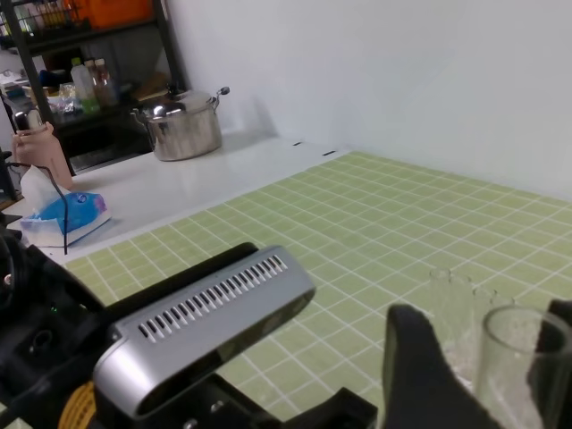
Out of the spot at pixel (135, 64) and the spot at pixel (433, 110), the one further from the camera is the spot at pixel (135, 64).
From the lens, the spot at pixel (105, 108) is about two thousand nine millimetres away.
From the viewpoint of this photo, the spot at pixel (37, 239) is one thousand eighty-three millimetres away.
The distance between the lens and the spot at pixel (395, 142) is one thousand one hundred eight millimetres.
When the spot at pixel (398, 255) and the spot at pixel (193, 211) are compared by camera distance, the farther is the spot at pixel (193, 211).
